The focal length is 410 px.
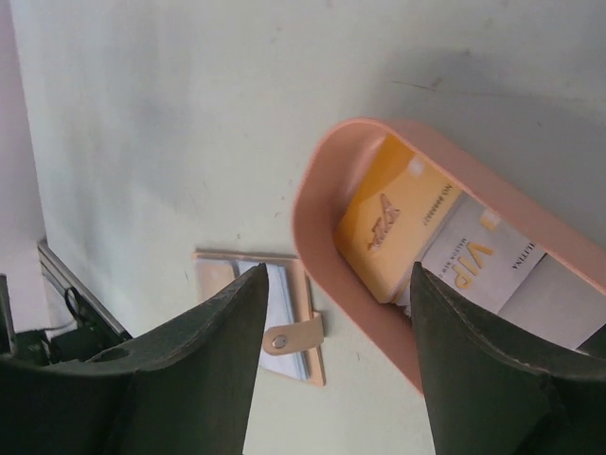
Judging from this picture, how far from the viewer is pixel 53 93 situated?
61.6 centimetres

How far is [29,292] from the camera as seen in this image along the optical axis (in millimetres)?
885

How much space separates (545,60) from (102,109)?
48.6 centimetres

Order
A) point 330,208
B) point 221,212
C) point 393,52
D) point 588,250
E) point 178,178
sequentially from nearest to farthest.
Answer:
point 588,250 → point 393,52 → point 330,208 → point 221,212 → point 178,178

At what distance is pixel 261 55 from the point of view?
0.292 meters

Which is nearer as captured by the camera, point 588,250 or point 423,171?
point 588,250

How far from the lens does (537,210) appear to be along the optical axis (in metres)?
0.173

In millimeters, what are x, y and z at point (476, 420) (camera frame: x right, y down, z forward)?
(33, 37, 75)

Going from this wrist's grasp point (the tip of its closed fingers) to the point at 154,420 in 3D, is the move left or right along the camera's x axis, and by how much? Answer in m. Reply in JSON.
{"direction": "left", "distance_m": 0.035}

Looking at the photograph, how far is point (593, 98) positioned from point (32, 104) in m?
0.783

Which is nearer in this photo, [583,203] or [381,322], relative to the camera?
[583,203]

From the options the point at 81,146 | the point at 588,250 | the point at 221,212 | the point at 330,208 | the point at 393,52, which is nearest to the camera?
the point at 588,250

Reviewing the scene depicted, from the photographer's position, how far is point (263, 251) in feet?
1.106

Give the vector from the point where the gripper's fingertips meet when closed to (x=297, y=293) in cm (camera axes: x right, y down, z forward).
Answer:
(-1.6, 3.3, 16.2)

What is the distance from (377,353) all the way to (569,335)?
129 millimetres

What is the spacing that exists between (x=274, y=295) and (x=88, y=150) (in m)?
0.386

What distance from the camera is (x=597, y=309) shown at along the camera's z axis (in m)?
0.161

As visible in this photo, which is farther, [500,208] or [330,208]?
[330,208]

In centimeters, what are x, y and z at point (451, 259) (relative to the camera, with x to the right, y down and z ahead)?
(7.3, 1.6, 19.6)

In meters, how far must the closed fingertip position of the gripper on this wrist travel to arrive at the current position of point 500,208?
0.071

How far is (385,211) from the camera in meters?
0.219

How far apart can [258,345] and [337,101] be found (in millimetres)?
170

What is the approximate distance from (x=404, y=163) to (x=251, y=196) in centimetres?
15.9

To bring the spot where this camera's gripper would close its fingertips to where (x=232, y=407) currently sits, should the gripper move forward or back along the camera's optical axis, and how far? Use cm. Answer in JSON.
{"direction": "back", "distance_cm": 4.6}

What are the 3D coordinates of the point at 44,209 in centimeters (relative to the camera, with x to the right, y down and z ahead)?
(-46.3, -3.2, 77.8)

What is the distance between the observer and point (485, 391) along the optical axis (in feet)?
0.231

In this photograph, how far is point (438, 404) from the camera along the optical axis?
0.104m
